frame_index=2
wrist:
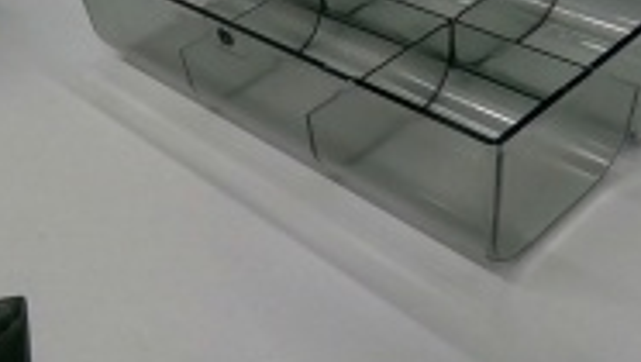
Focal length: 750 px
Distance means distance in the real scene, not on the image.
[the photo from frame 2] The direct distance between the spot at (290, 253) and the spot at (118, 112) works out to 10 cm.
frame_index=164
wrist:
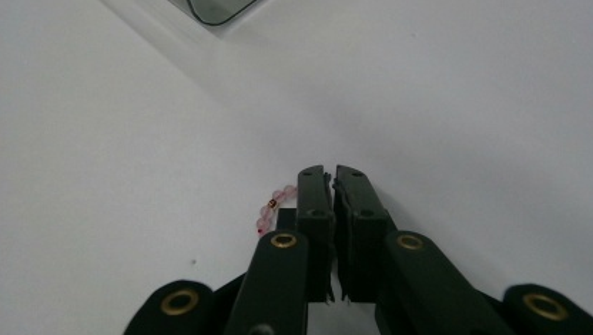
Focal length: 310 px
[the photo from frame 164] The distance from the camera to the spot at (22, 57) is 15 cm.
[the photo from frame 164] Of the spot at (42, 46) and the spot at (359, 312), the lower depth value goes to the spot at (359, 312).
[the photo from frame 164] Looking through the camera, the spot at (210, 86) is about 14 cm away.
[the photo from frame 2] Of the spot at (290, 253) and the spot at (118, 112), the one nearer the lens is the spot at (290, 253).
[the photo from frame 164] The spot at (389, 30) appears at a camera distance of 15 cm.
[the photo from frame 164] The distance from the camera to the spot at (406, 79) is 13 cm.
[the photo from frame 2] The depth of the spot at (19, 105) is 28 cm.
